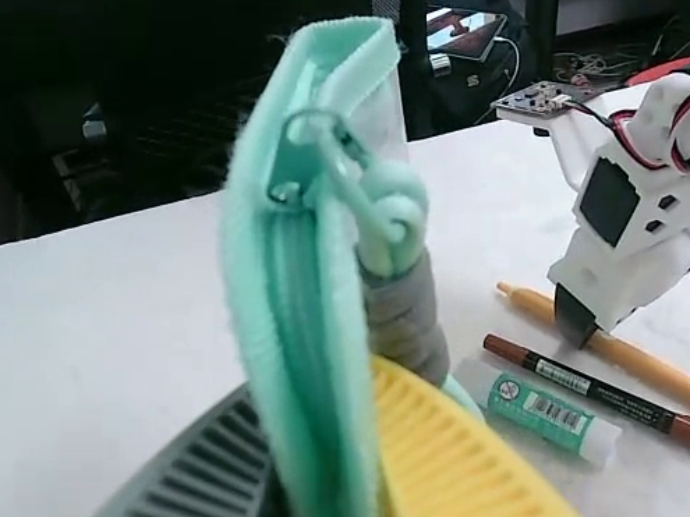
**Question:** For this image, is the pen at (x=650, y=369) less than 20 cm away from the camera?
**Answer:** No

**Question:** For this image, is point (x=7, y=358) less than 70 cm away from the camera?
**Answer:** Yes

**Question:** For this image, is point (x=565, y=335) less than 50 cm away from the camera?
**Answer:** Yes

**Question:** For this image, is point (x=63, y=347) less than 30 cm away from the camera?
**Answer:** No

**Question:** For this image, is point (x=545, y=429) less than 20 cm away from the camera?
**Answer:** No

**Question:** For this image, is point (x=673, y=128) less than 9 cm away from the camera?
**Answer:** No

